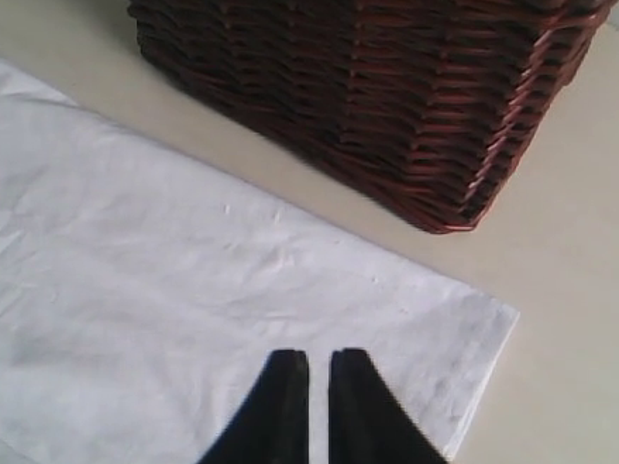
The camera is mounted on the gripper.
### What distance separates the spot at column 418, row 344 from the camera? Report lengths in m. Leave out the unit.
0.419

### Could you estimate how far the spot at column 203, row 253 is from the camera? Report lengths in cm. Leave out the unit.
43.9

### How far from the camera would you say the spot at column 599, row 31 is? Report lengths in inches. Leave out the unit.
20.8

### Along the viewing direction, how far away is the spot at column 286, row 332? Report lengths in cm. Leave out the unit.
41.8

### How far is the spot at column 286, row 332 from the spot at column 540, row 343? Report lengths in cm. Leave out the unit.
15.3

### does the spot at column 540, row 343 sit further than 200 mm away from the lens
Yes.

